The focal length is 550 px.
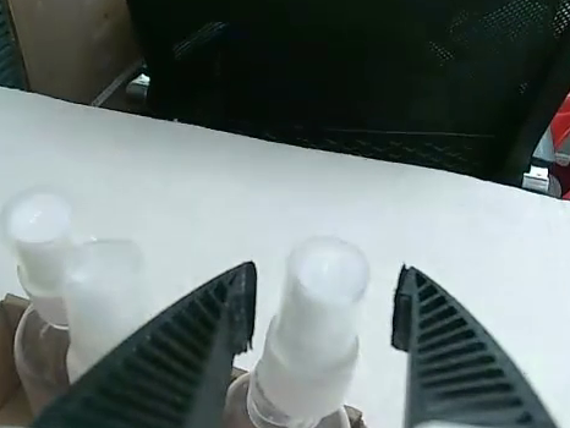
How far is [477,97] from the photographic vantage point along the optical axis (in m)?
0.49

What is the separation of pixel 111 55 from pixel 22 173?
0.77m

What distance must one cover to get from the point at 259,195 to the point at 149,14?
0.803 feet

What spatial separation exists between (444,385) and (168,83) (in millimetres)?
525

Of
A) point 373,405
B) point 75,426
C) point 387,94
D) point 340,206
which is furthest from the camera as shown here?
point 387,94

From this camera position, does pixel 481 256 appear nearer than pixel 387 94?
Yes

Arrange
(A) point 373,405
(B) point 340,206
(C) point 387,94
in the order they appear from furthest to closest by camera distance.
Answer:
(C) point 387,94
(B) point 340,206
(A) point 373,405

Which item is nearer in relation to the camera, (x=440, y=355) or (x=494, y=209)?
(x=440, y=355)

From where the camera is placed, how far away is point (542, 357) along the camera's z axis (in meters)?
0.29

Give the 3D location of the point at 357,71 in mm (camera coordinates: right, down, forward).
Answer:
(66, -130, 502)

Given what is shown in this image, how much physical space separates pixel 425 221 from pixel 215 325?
0.914ft

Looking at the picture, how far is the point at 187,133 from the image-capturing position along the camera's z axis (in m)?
0.44

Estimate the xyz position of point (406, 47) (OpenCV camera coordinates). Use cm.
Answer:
(10.4, -14.3, 47.2)

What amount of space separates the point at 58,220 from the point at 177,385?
0.06 m

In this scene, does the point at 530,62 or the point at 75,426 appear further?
the point at 530,62

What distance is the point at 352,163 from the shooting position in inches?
16.37

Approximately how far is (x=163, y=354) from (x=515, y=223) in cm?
32.3

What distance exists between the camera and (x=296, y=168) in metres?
0.41

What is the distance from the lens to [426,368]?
9.6 cm

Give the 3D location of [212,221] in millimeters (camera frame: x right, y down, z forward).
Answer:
(-47, 5, 361)

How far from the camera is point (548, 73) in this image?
453 millimetres

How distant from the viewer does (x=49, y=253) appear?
13.0 centimetres

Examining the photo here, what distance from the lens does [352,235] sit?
1.173ft
